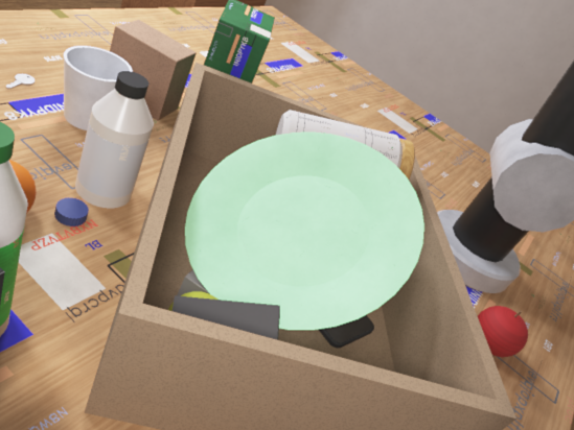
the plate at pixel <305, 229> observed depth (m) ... 0.522
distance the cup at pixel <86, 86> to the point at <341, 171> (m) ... 0.310
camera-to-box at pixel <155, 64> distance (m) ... 0.701
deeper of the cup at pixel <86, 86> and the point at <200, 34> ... point at <200, 34>
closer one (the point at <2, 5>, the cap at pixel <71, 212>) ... cap at pixel <71, 212>
